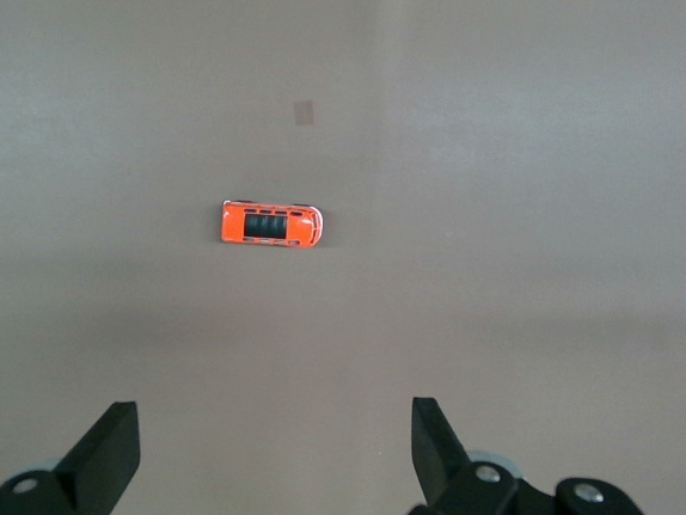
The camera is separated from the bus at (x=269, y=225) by 0.548m.
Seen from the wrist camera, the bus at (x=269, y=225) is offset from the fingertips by 0.035m to the left.
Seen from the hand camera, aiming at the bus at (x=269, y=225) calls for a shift up.
